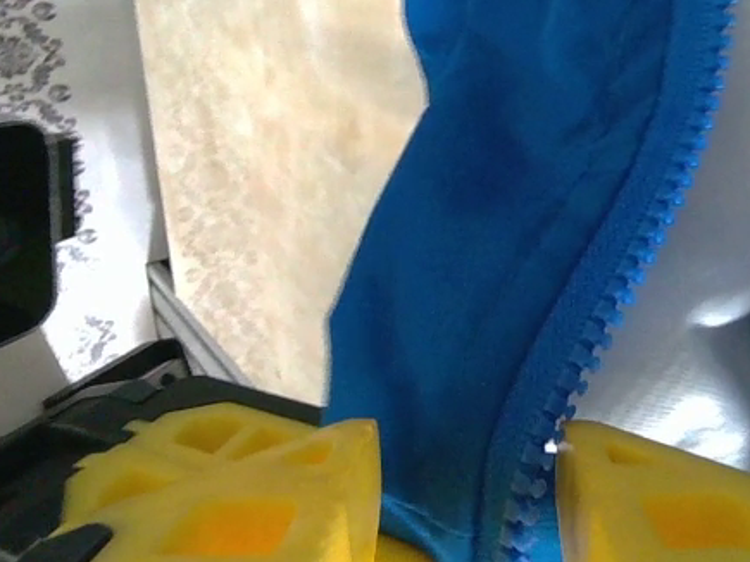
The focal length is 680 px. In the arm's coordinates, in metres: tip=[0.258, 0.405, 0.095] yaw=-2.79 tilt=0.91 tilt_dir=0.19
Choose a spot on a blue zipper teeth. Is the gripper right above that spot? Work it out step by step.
Blue zipper teeth: at (530, 481)
Where the gripper would land: (484, 444)
Offset right in the picture ≈ 0.008 m
Offset up in the picture ≈ -0.003 m
Picture right, in the arm's axes = (cos(yaw), sin(yaw)) = (cos(-2.79), sin(-2.79)) = (-0.939, -0.344)
Picture up, in the arm's axes = (-sin(yaw), cos(yaw)) = (0.344, -0.939)
Move = offset right * picture right + offset up * picture up = 0.008 * (-0.939, -0.344) + (-0.003) * (0.344, -0.939) = (-0.009, 0.000) m
New position = tip + move = (0.258, 0.405) + (-0.009, 0.000) = (0.249, 0.405) m
Distance to move = sqrt((-0.009)^2 + 0.000^2) = 0.009 m
Lined up (within 0.02 m)? 0.009 < 0.02, so yes
